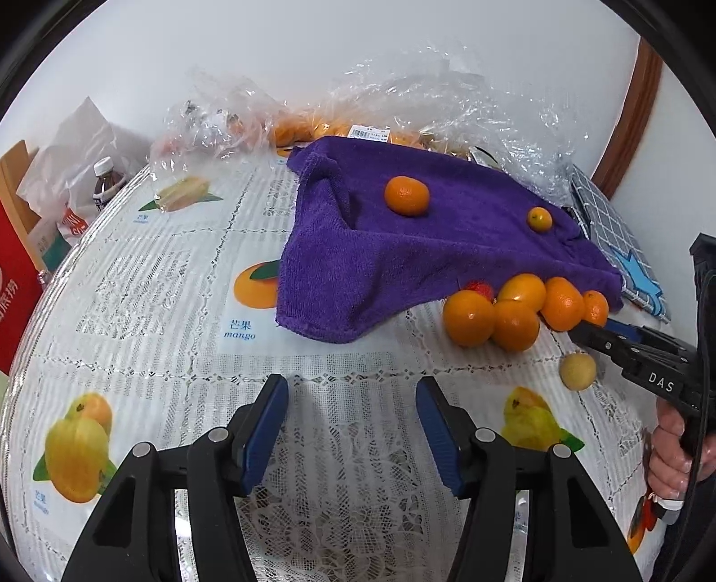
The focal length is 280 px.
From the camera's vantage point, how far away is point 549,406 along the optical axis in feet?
0.438

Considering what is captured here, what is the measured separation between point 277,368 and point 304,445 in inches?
1.56

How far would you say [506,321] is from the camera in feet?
0.485

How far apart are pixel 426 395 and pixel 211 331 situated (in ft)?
0.366

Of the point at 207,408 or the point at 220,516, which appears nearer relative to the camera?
the point at 220,516

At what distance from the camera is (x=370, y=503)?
8.6 cm

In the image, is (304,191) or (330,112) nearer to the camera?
(304,191)

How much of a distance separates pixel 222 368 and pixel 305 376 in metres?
0.042

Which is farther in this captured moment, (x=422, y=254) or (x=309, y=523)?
(x=422, y=254)

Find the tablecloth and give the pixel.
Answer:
[146,287]

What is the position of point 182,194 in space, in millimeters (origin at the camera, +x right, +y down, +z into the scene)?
(-164, -94, 211)

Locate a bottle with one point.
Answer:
(106,181)

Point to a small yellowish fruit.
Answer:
(578, 371)

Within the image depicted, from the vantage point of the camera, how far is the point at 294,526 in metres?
0.075

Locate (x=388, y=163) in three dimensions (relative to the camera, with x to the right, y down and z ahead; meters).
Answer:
(0.036, -0.152, 0.304)

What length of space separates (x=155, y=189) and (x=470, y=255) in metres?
0.275

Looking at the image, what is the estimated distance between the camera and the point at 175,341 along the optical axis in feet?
0.403

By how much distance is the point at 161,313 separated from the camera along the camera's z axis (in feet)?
0.435

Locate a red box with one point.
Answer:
(11, 287)

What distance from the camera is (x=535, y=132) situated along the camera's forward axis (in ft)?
1.038

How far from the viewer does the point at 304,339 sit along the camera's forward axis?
13.9cm
